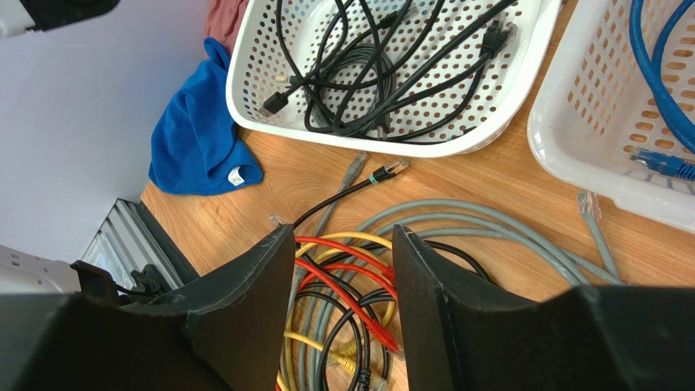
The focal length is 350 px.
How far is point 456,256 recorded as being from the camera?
0.316 metres

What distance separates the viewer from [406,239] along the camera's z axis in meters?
0.121

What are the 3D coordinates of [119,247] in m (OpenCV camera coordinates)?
(-0.410, 0.097, 0.637)

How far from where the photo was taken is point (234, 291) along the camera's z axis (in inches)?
3.14

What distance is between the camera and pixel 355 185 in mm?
390

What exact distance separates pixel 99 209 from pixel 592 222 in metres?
0.785

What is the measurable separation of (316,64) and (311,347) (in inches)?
13.13

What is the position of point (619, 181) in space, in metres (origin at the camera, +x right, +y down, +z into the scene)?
(0.152, -0.007, 0.190)

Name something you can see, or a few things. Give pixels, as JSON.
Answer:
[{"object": "blue cable", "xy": [652, 65]}]

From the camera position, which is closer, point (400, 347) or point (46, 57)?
point (400, 347)

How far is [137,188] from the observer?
2.324ft

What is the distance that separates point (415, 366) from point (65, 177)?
73.3cm

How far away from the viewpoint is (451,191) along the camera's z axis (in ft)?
1.116

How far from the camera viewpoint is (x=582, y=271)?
26.2 centimetres

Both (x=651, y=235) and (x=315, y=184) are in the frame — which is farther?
(x=315, y=184)

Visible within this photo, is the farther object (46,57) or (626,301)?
(46,57)

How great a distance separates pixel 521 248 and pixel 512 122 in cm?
11.9

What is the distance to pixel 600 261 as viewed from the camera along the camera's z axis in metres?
0.262
